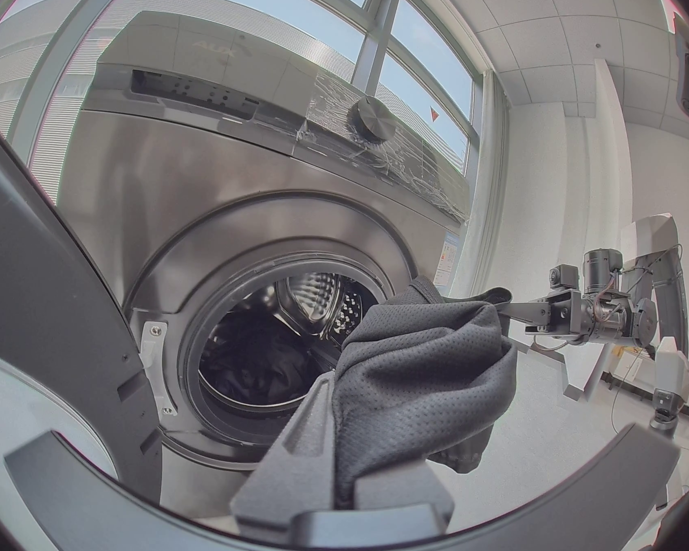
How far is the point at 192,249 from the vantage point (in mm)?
163

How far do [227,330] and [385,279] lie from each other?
1.328 ft

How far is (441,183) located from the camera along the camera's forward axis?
312 mm

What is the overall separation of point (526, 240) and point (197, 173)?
2.65 meters

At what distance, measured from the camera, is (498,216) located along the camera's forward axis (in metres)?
1.91

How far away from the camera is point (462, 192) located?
0.36 meters

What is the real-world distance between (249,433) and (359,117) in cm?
44.6

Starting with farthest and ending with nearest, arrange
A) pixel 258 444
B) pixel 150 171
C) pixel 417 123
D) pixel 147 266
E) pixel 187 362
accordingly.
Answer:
1. pixel 417 123
2. pixel 258 444
3. pixel 187 362
4. pixel 147 266
5. pixel 150 171

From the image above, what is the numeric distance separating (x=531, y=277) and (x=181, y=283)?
264.4 centimetres

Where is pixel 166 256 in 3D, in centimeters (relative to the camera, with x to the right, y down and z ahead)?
(-15.6, -1.5, 15.0)

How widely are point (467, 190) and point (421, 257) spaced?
0.20m

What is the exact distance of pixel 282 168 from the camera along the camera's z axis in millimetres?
180

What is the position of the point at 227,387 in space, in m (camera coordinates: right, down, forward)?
(-0.243, 0.238, 0.379)

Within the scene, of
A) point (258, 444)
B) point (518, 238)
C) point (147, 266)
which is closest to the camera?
point (147, 266)

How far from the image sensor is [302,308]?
592mm

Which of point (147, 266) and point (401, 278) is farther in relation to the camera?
point (401, 278)

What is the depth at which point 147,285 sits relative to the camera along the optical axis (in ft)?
0.48

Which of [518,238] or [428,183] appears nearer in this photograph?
[428,183]

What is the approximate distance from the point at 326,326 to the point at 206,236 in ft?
1.76

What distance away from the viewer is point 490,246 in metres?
1.91

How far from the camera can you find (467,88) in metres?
1.55

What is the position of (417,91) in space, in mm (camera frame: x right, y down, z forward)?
(548, -1338, 1171)

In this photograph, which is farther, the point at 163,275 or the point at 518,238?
the point at 518,238
